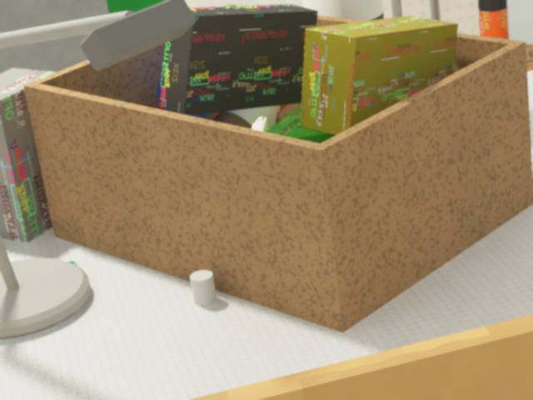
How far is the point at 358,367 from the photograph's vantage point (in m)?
0.85

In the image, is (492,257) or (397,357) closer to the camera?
(397,357)

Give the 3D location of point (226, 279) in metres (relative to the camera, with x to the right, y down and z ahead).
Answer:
(-0.037, 0.074, 1.232)

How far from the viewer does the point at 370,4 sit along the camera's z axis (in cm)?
145.0

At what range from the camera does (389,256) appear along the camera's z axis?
1175 mm

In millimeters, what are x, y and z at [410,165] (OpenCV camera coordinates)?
(127, -30, 1173)

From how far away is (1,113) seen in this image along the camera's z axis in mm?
1349

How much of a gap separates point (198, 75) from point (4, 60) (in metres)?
2.42

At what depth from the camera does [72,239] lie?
1390 millimetres

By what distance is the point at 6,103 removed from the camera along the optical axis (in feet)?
4.44

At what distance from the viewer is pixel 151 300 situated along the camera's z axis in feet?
4.10

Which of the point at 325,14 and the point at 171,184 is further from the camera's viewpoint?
the point at 325,14

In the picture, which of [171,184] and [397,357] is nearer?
[397,357]

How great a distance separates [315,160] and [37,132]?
387 millimetres

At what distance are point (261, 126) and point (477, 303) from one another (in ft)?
1.07

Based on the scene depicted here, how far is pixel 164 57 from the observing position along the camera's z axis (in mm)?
1253

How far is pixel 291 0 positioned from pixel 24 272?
1.68 m

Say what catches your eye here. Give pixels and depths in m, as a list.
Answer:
- box (236, 59): 1.270 m
